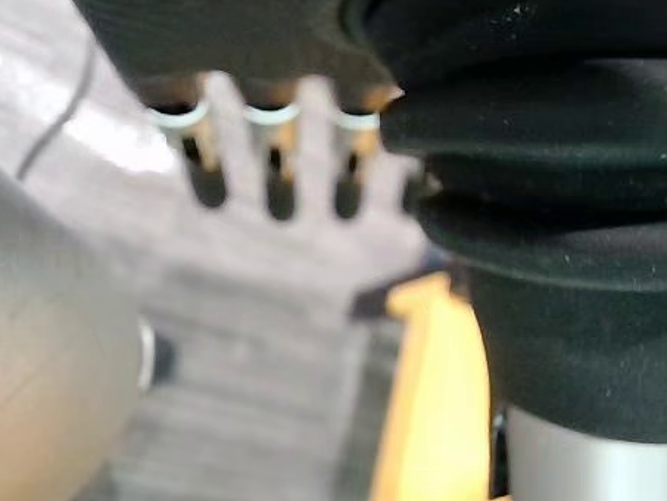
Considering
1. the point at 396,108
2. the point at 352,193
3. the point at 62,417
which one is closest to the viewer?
the point at 396,108

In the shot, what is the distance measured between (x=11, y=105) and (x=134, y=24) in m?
0.515

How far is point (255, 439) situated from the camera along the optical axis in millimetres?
517

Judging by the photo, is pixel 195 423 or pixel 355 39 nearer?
pixel 355 39

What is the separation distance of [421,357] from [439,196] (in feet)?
1.293

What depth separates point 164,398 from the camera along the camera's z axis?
47.8cm

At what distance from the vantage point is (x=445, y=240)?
0.242 ft

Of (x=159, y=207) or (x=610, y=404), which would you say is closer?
(x=610, y=404)

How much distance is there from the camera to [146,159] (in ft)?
1.770

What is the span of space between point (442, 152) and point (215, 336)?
49.8cm

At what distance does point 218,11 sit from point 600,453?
0.094 meters

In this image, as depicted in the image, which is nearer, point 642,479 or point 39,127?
point 642,479

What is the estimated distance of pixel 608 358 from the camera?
0.057 m

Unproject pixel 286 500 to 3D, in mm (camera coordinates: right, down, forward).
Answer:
(-57, 310, 516)

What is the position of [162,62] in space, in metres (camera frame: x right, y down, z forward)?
(-0.039, -0.042, 0.103)

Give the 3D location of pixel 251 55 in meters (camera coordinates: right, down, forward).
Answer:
(-0.018, -0.043, 0.103)

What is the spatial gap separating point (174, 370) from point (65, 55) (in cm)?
39.0

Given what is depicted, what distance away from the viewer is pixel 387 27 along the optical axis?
73mm

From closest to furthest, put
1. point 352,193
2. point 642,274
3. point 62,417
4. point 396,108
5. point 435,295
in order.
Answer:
1. point 642,274
2. point 396,108
3. point 62,417
4. point 352,193
5. point 435,295

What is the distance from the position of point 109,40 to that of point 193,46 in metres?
0.018

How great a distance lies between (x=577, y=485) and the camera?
61 millimetres

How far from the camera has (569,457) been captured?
0.061 metres

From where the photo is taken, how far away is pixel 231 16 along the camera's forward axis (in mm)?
87
